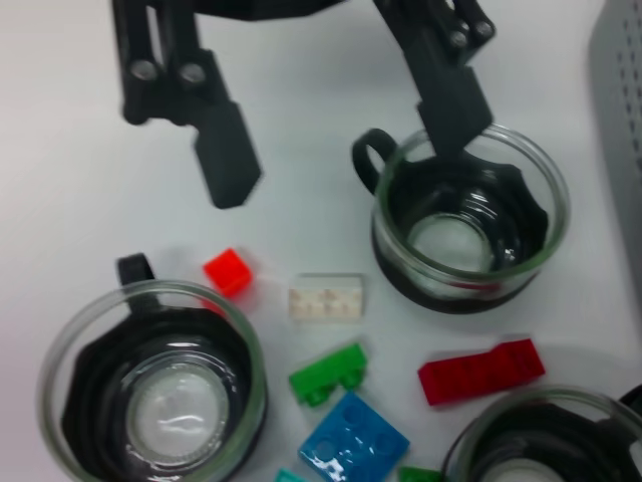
From where this photo was taken, how far away is the spot at pixel (389, 341)? Report lengths in centimeters.
Answer:
26.2 cm
From where this photo was taken, how far away is the spot at pixel (25, 140)? Report lengths in centimeters.
Answer:
31.1 cm
From where this photo was taken, how far away is the spot at pixel (31, 446)? Report lengths in centimeters.
Answer:
24.1 cm
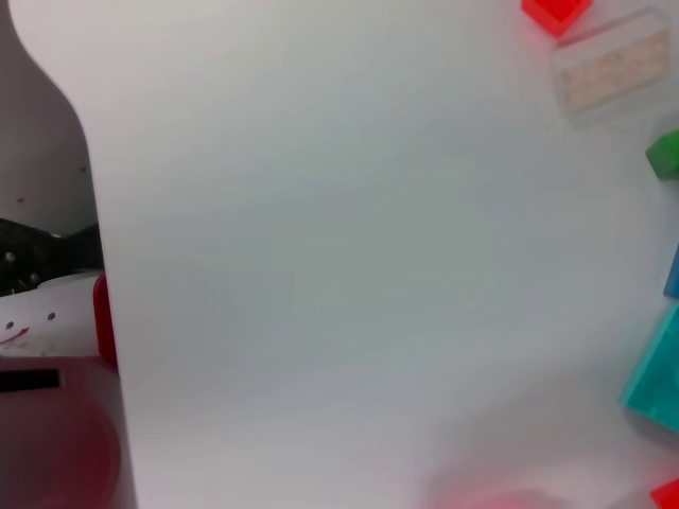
From where this photo was taken, how far away is the spot at pixel (633, 480)? Report lengths in centimeters.
Answer:
18.3 cm
From where this photo was taken, how far away is the spot at pixel (197, 23)? Report lengths in centimeters.
Answer:
22.7 cm
From where this photo was taken, how far away is the spot at pixel (93, 491)? Report lengths in centimeters.
Answer:
58.2 cm
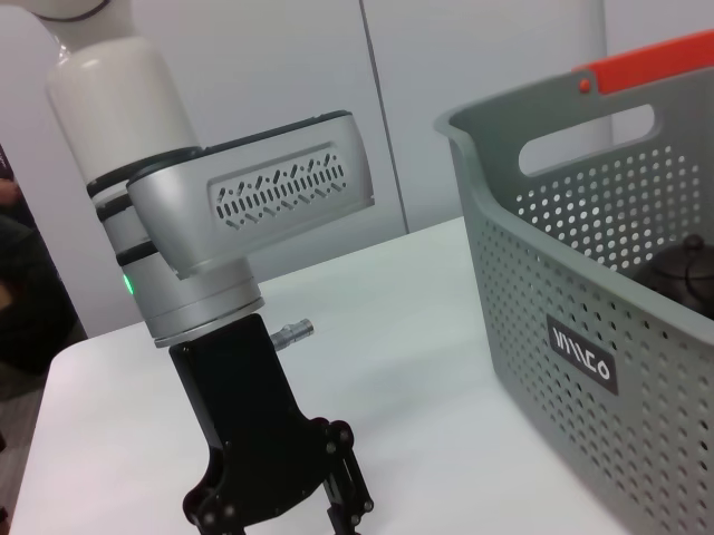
From where this photo was taken, how far away is the spot at pixel (468, 259)? Report lengths in centimeters.
Answer:
67.8 cm
From where this photo was taken, how far away is the spot at pixel (305, 376)? Report lengths in centimeters.
Answer:
55.3 cm
From where this photo was taken, how far away is the spot at pixel (38, 293)? Report lengths in centimeters.
Answer:
209.2 cm
